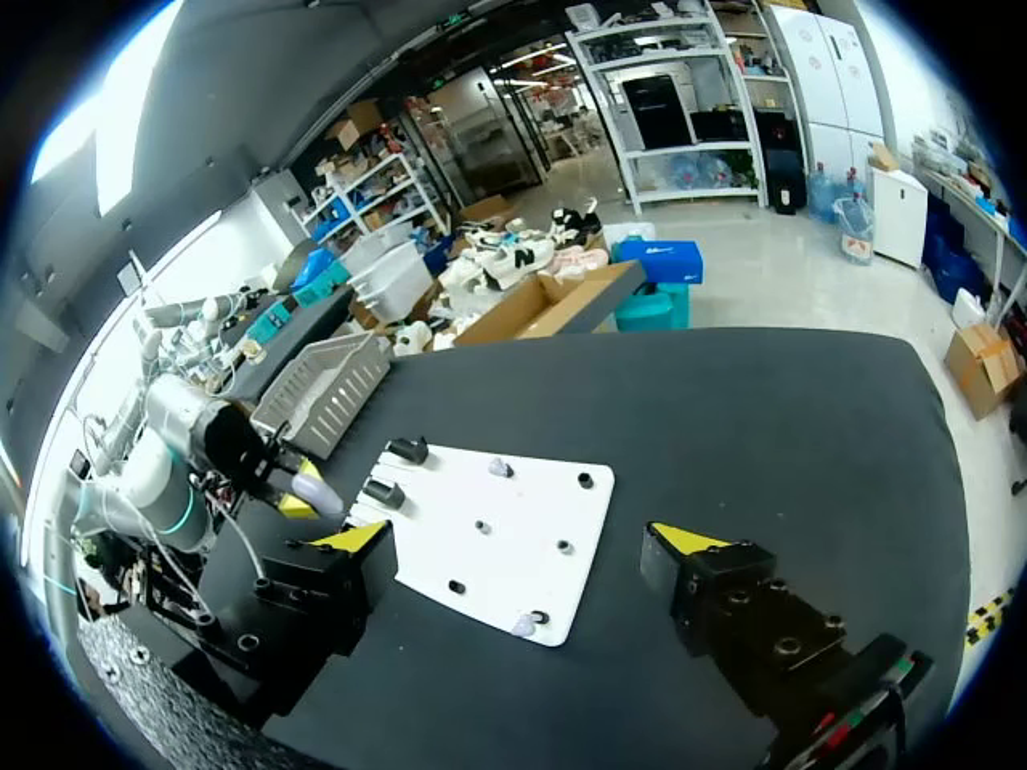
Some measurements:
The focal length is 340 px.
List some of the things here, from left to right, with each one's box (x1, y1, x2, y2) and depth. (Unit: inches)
gray plastic basket: [252, 332, 390, 459]; 28.1 in
white board: [350, 446, 615, 646]; 10.8 in
white plastic bin: [350, 241, 430, 298]; 67.5 in
white plastic bin: [358, 258, 432, 324]; 66.6 in
black plastic part: [363, 480, 406, 510]; 12.7 in
black plastic part: [387, 436, 428, 465]; 14.3 in
cardboard box: [454, 261, 645, 346]; 37.8 in
blue box: [618, 239, 703, 284]; 43.2 in

